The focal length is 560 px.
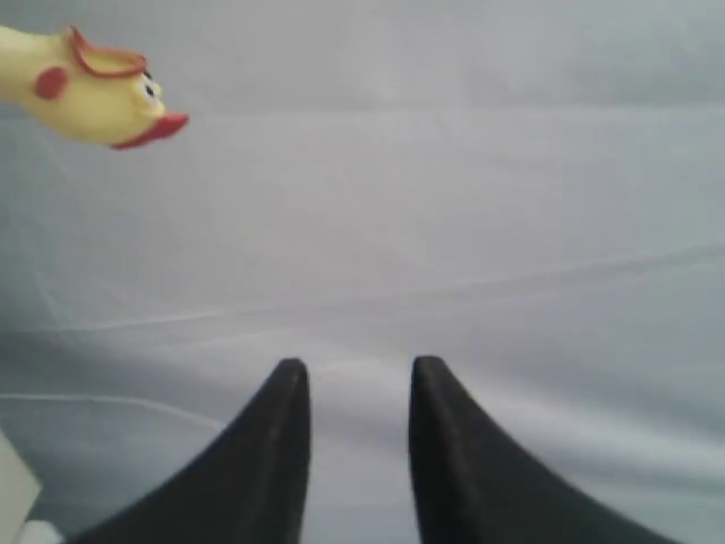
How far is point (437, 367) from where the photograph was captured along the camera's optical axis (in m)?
0.110

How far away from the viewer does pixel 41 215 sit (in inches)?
20.21

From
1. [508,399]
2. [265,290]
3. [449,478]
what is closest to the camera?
[449,478]

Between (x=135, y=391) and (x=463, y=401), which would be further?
(x=135, y=391)

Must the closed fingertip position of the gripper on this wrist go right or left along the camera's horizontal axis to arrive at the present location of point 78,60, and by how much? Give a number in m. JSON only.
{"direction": "left", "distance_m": 0.123}

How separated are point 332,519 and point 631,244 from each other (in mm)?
503

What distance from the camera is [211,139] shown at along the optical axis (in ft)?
1.493

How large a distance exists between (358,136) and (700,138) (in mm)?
252

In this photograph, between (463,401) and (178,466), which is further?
(178,466)

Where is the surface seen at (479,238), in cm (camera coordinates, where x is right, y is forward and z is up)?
(10.1, 47.6, 0.8)

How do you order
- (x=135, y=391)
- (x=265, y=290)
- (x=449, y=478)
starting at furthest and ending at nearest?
(x=135, y=391)
(x=265, y=290)
(x=449, y=478)

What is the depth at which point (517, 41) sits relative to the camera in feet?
1.285

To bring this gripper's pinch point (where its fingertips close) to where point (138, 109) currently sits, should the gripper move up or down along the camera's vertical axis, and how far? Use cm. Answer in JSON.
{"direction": "up", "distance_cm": 9.8}

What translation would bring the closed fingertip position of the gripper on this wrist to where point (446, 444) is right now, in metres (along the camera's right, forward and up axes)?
(0.013, -0.038, 0.003)

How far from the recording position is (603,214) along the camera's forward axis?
45.2cm

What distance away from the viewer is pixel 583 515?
63 millimetres

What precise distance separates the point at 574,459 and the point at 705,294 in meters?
0.236

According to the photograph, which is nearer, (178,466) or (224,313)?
(224,313)

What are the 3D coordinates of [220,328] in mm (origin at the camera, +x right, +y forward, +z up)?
(-143, 566, -81)

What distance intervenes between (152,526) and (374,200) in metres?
0.413

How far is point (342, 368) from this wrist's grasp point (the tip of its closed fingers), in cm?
46.6

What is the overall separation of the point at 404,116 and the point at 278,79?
100 millimetres

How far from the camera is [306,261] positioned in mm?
510

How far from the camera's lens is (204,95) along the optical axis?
436 mm

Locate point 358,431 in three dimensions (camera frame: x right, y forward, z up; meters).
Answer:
(-0.004, 0.623, -0.204)

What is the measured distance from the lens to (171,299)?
553 millimetres

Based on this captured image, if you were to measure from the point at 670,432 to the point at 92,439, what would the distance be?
643 mm
